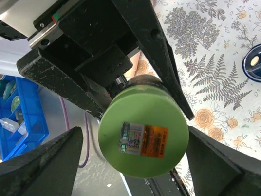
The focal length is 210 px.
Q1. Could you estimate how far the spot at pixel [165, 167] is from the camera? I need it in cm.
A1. 11.9 cm.

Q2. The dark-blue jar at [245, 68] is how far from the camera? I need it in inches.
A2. 15.5 in.

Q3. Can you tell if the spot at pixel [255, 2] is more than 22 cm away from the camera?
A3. Yes.

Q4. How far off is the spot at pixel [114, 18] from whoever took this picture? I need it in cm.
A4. 15.4 cm.

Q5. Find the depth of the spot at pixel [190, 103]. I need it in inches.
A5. 18.2 in.

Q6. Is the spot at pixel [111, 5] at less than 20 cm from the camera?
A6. Yes.

